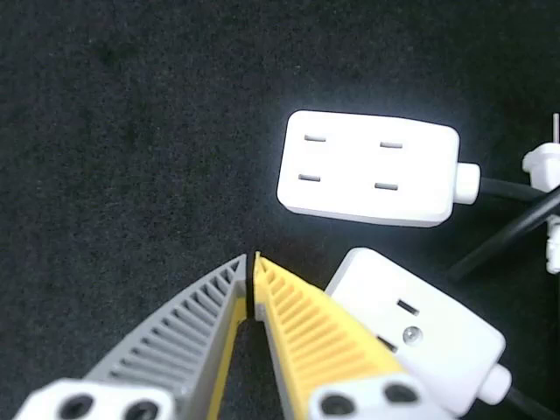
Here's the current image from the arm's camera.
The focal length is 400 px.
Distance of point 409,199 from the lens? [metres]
0.113 m
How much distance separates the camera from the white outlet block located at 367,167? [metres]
0.115 m
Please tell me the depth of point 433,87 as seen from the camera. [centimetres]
13.8 cm
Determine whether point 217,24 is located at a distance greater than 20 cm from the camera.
No
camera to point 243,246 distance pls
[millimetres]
136 mm
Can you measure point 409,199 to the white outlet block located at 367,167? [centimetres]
1.5 cm
